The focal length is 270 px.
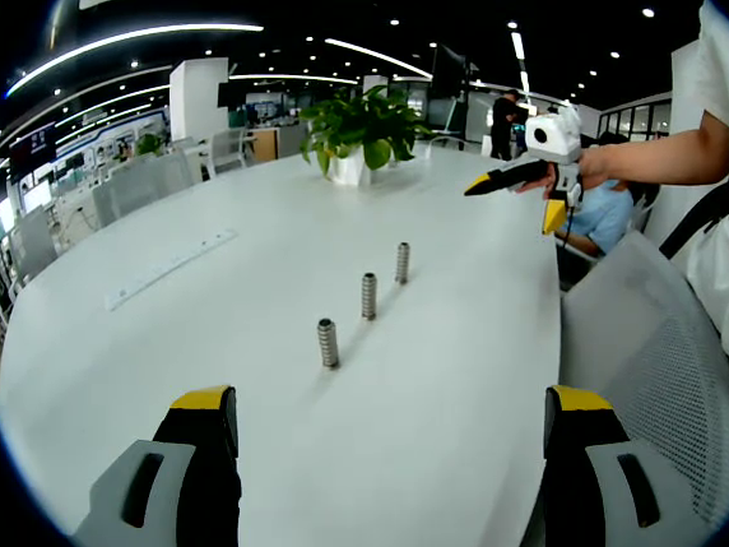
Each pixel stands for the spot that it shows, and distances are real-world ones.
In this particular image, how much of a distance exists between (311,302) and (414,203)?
0.42m

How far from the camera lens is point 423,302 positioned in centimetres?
33.2

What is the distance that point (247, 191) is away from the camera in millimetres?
739

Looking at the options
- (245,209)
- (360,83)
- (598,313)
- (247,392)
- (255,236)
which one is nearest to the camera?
(247,392)

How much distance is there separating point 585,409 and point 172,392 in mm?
318

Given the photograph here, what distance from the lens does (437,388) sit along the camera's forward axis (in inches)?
8.99

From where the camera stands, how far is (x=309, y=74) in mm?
5151

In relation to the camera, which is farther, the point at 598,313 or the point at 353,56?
the point at 353,56

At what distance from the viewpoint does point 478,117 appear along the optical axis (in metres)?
5.04

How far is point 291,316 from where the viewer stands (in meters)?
0.31

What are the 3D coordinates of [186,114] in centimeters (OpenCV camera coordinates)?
(-351.0, -304.0, 369.1)

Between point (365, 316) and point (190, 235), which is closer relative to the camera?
point (365, 316)

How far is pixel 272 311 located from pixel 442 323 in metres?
0.20

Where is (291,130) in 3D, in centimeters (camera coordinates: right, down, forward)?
(-134.1, -251.8, 420.1)

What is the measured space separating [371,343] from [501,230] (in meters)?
0.42

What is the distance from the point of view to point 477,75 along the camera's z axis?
457.5 centimetres

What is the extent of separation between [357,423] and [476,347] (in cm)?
15.2

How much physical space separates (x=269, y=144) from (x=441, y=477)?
16.308ft

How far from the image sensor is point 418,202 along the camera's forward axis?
651 mm

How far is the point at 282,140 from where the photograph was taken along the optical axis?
412.7 centimetres

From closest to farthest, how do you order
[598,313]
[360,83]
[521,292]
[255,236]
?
[598,313]
[521,292]
[255,236]
[360,83]

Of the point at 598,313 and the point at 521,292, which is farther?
the point at 521,292

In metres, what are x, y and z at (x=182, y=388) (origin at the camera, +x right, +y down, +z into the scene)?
(-0.187, 0.115, 0.211)
